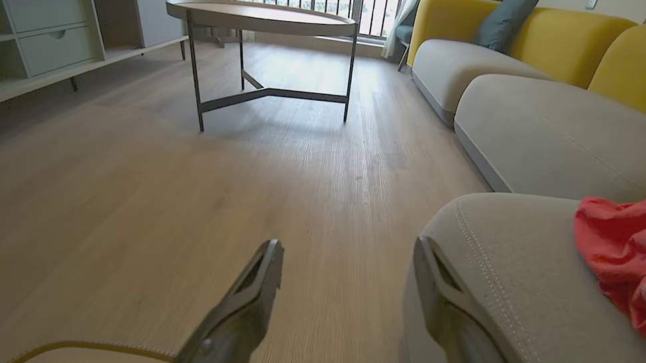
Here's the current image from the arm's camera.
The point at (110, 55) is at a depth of 1.71 m.
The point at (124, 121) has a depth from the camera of 1.46 m.
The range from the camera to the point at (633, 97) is 1.16 m.
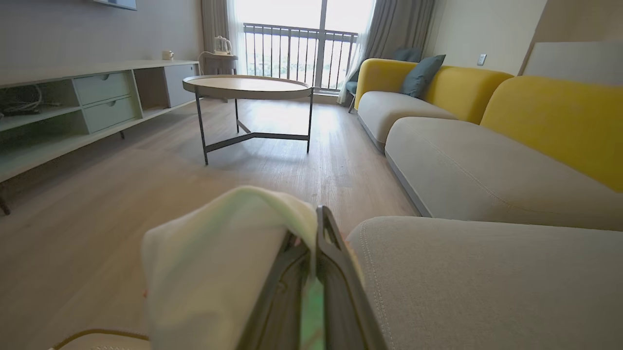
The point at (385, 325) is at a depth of 0.31 m.
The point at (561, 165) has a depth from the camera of 0.85 m.
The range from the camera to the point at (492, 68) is 1.82 m.
